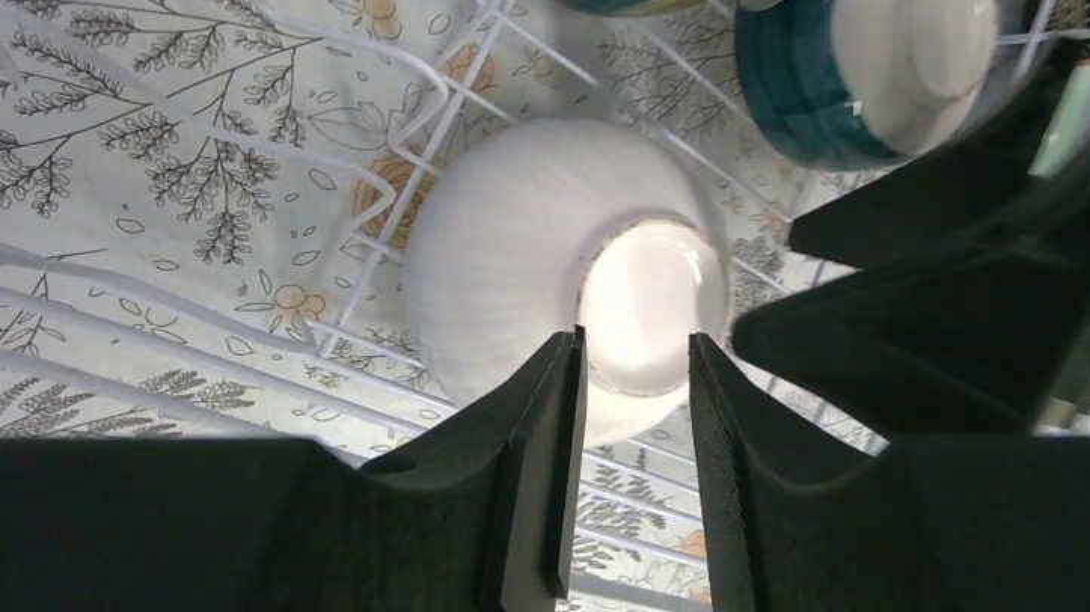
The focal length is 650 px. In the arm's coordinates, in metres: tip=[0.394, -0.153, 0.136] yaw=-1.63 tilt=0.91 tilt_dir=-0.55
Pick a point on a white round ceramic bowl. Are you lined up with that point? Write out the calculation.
White round ceramic bowl: pixel (570, 234)
Going straight down, the gripper lands at: (565, 312)
Error right in the image ≈ 0.004 m
Error up in the image ≈ 0.021 m
Image right, in the arm's axes = (cos(yaw), sin(yaw)) = (cos(-1.63), sin(-1.63)) = (-0.059, -0.998)
Image up, in the arm's axes = (-sin(yaw), cos(yaw)) = (0.998, -0.059)
Move = error right * image right + error up * image up = 0.004 * (-0.059, -0.998) + 0.021 * (0.998, -0.059) = (0.021, -0.005) m
Target = tip + move = (0.394, -0.153) + (0.021, -0.005) = (0.415, -0.158) m
Distance to move = sqrt(0.021^2 + (-0.005)^2) = 0.022 m
Lined up (within 0.02 m)? 0.022 >= 0.02, so no
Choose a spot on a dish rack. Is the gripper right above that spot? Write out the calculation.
Dish rack: pixel (95, 303)
Going straight down, the gripper lands at: (565, 312)
Error right in the image ≈ -0.117 m
Error up in the image ≈ -0.002 m
Image right, in the arm's axes = (cos(yaw), sin(yaw)) = (cos(-1.63), sin(-1.63)) = (-0.059, -0.998)
Image up, in the arm's axes = (-sin(yaw), cos(yaw)) = (0.998, -0.059)
Move = error right * image right + error up * image up = -0.117 * (-0.059, -0.998) + (-0.002) * (0.998, -0.059) = (0.005, 0.117) m
Target = tip + move = (0.394, -0.153) + (0.005, 0.117) = (0.399, -0.036) m
Distance to move = sqrt(0.005^2 + 0.117^2) = 0.117 m
Lined up (within 0.02 m)? 0.117 >= 0.02, so no
